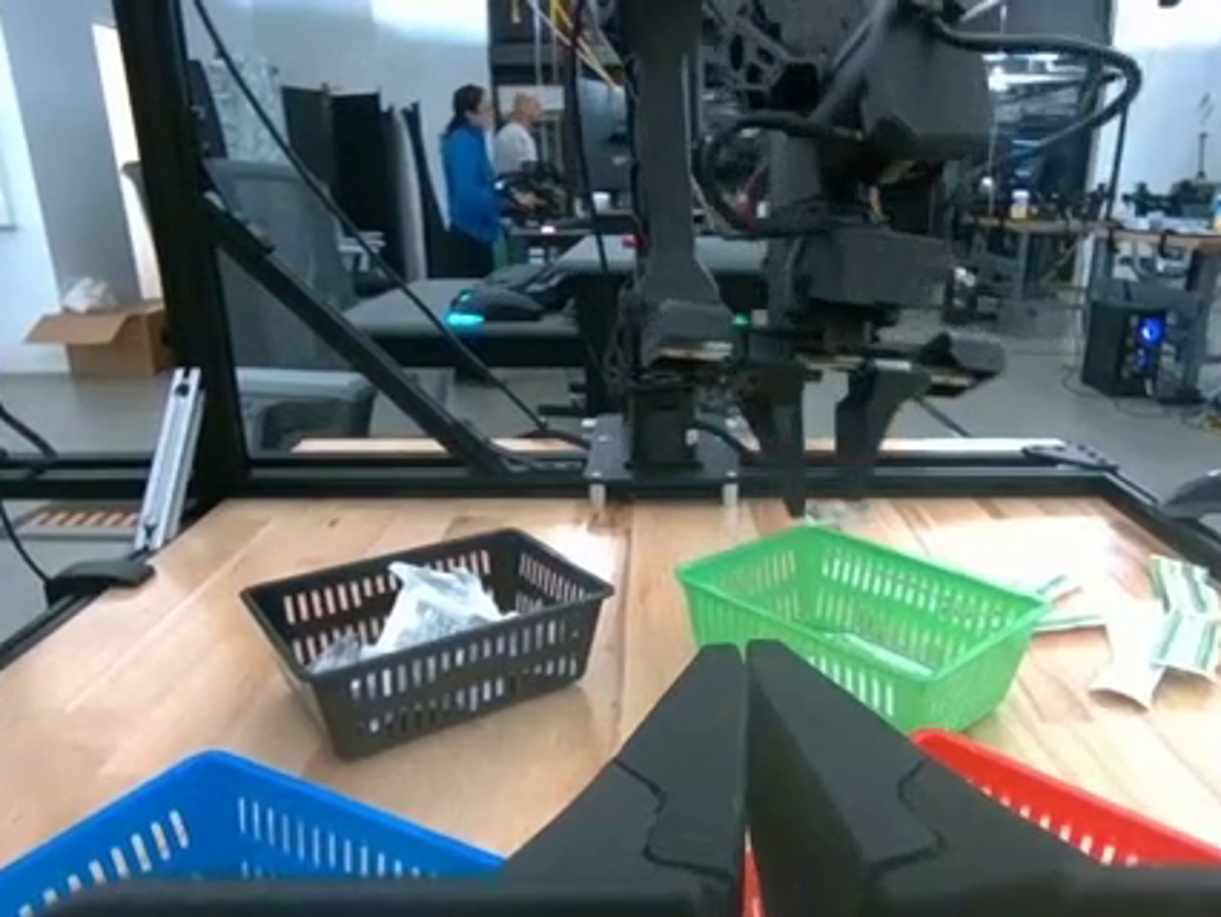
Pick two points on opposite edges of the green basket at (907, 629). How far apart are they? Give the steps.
True size: about 17.0 cm
Edge pixels: (680, 570), (1013, 677)
Size in pixels = sqrt((1013 - 680)^2 + (677 - 570)^2) = 350 px
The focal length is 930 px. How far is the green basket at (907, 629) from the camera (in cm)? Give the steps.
Depth = focal length * true size / size in pixels = 930 * 17.0 / 350 = 45.2 cm
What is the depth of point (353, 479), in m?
0.772
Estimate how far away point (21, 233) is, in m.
3.653
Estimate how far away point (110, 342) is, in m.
3.788
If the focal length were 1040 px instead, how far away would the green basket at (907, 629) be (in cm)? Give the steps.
Depth = focal length * true size / size in pixels = 1040 * 17.0 / 350 = 50.5 cm
